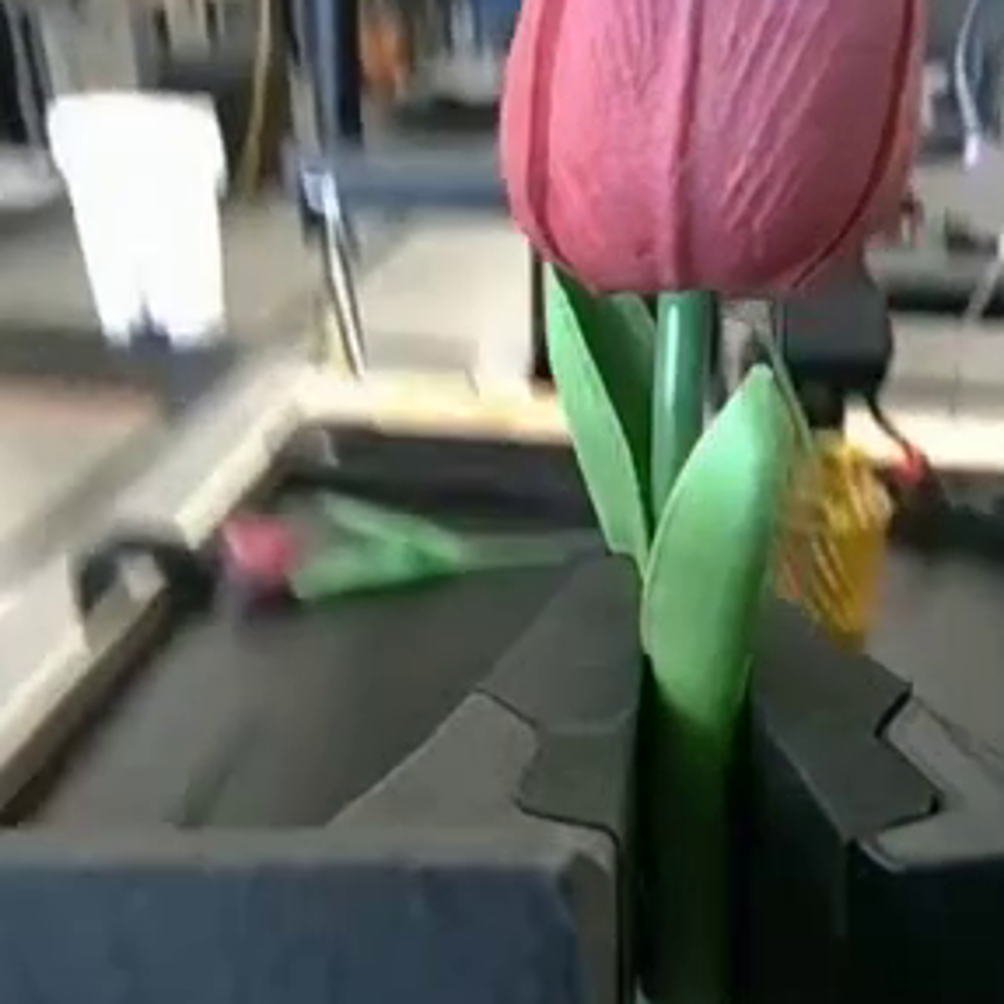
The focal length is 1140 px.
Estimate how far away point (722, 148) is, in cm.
8.7
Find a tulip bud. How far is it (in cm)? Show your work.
Pixel: (725, 12)
Edge pixels: (519, 27), (921, 27)
Span in the image = 921 - 519 = 402 px
Real span: about 3.2 cm
Distance from the camera = focal length * real span / span in the image = 1140 * 3.2 / 402 = 9.1 cm
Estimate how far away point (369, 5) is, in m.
1.168
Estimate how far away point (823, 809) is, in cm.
6.1
